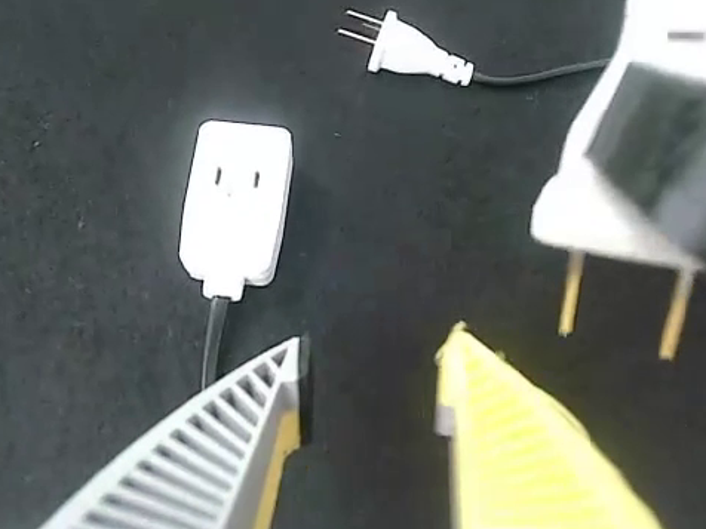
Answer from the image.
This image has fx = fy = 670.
How much distance separates the camera from the spot at (639, 340), in cm? Tell me briefly.
Somewhere near 22.5 centimeters.
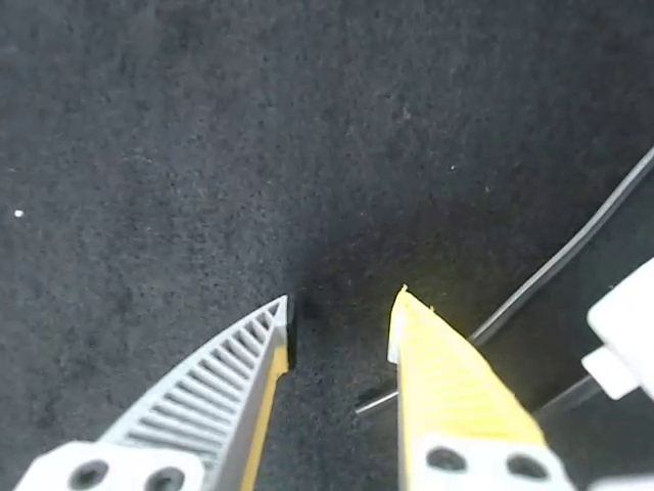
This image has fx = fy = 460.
How much distance separates the camera from the spot at (129, 190), in cm? Tell me briefly.
Somewhere near 12.5 centimeters.
